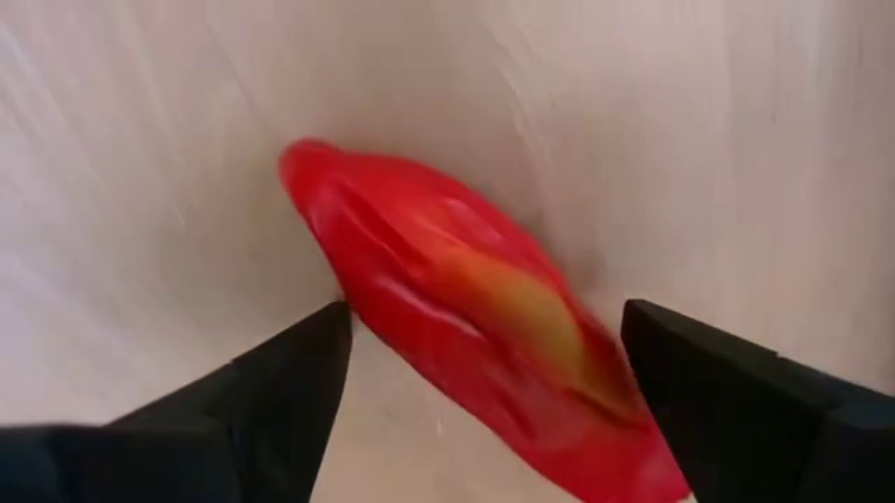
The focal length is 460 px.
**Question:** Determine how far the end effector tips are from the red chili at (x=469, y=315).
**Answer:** 18 mm

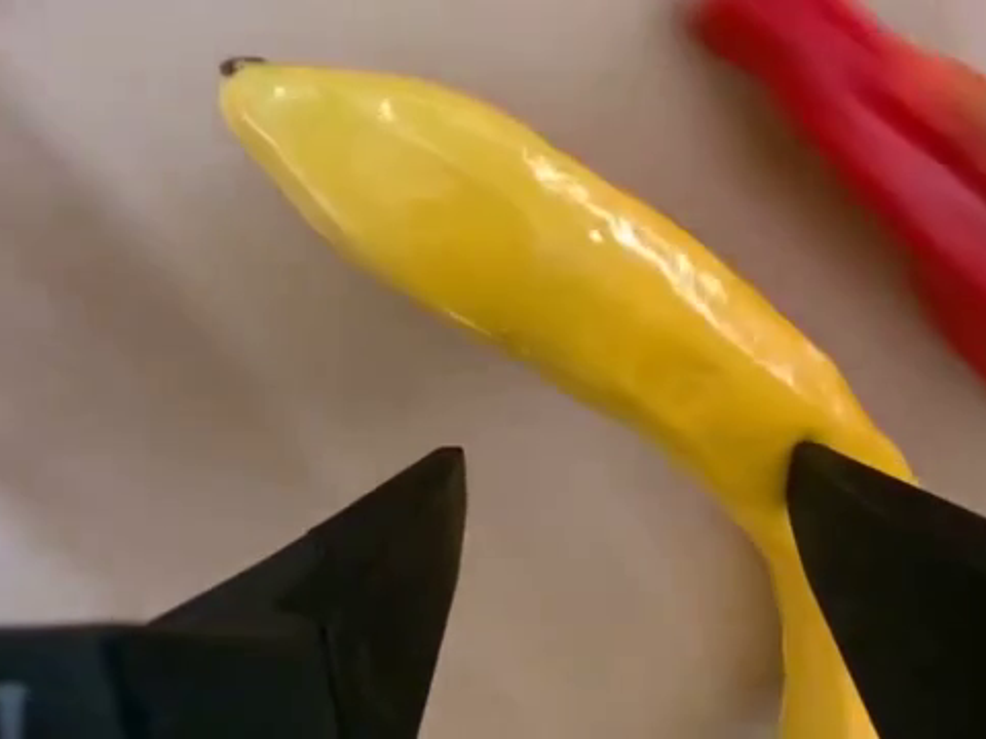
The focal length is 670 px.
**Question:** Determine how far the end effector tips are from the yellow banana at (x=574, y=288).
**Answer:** 33 mm

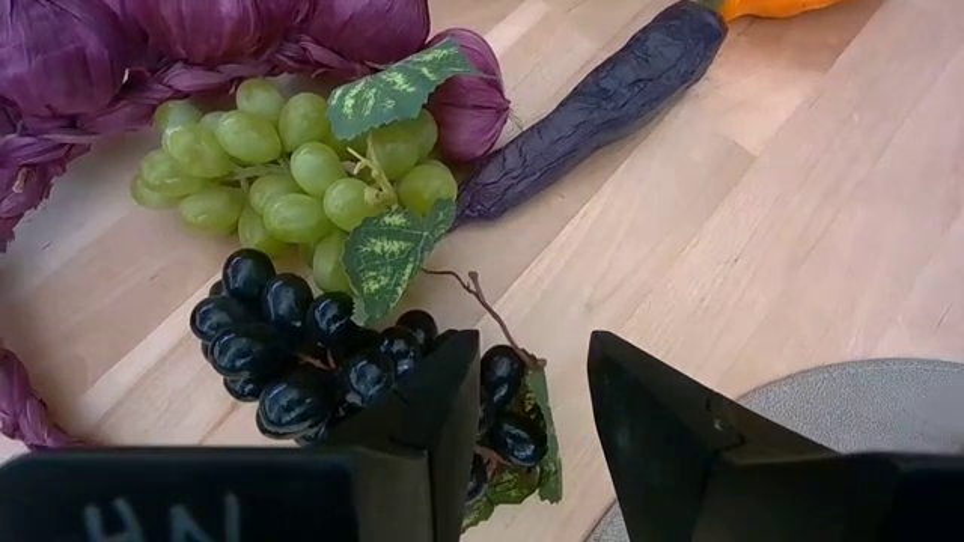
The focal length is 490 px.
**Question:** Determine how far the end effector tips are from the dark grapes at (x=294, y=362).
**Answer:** 106 mm

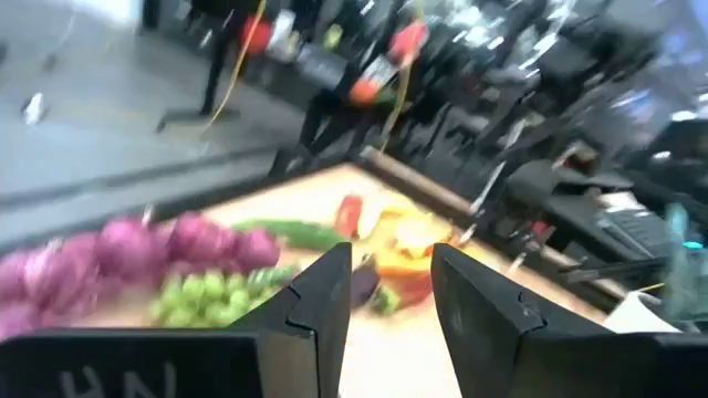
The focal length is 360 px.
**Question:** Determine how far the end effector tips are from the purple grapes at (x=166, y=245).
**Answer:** 306 mm

